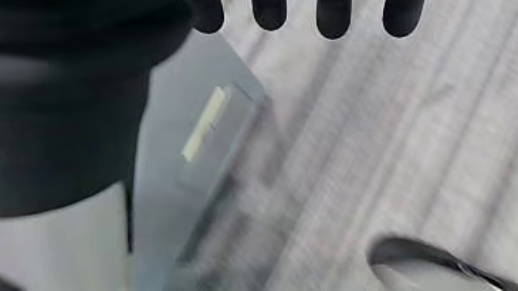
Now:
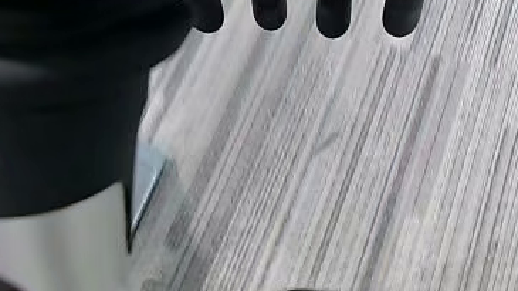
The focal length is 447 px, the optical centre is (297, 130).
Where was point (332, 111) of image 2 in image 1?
[448, 61]
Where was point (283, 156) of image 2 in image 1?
[388, 104]
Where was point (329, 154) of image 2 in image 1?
[442, 106]
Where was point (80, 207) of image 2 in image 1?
on the gripper
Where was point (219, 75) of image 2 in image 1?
hidden
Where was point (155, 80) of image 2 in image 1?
hidden
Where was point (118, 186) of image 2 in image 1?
on the gripper
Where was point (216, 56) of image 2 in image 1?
out of view
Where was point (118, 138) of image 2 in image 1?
on the gripper
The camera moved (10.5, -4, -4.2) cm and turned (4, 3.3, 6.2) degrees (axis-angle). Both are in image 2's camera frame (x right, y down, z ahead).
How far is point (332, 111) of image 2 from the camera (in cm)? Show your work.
In image 1: (448, 61)
Lens distortion: small
With the camera's turn undone = (448, 61) rotated by (-4, -3.3, -6.2) degrees = (412, 79)
Disparity in x = 412 - 332 = 80 px
Pixels from centre = 412 - 297 = 115 px
Depth = (focal length * move right - pixels from centre * move ahead) / disparity = (447 * 10.5 - 115 * (-4.2)) / 80 = (4693.5 - (-483)) / 80 = 5176.5 / 80 = 64.7 cm
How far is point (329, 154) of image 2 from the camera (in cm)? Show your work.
In image 1: (442, 106)
Lens distortion: small
With the camera's turn undone = (442, 106) rotated by (-4, -3.3, -6.2) degrees = (412, 123)
Disparity in x = 412 - 329 = 83 px
Pixels from centre = 412 - 297 = 115 px
Depth = (focal length * move right - pixels from centre * move ahead) / disparity = (447 * 10.5 - 115 * (-4.2)) / 83 = (4693.5 - (-483)) / 83 = 5176.5 / 83 = 62.4 cm
